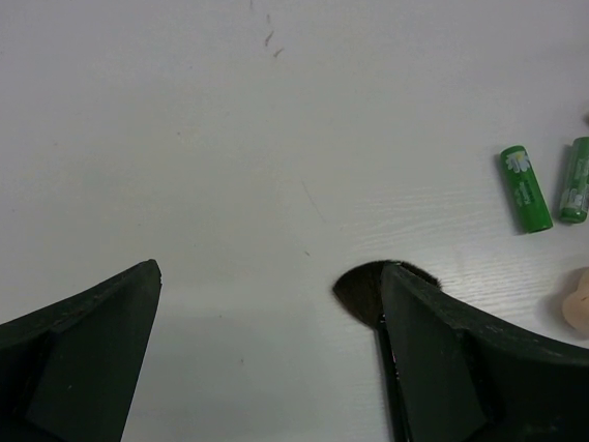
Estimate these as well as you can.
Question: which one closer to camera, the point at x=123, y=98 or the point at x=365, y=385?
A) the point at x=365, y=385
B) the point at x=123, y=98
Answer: A)

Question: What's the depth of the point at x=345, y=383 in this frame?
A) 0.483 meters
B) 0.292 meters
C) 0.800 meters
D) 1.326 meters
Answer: B)

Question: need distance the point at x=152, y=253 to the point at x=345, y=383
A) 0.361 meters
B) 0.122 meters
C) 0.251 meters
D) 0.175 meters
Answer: D)

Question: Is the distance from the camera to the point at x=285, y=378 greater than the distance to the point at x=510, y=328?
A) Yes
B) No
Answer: A)

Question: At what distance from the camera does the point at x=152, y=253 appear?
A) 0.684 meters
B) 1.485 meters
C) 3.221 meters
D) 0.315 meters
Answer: D)

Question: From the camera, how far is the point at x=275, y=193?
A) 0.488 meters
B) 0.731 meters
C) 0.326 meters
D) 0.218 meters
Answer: C)

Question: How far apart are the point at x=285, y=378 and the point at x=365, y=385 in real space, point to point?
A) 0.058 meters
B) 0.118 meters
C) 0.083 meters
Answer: A)

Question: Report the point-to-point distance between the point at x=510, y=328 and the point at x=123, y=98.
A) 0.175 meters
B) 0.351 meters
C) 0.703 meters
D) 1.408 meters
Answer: B)

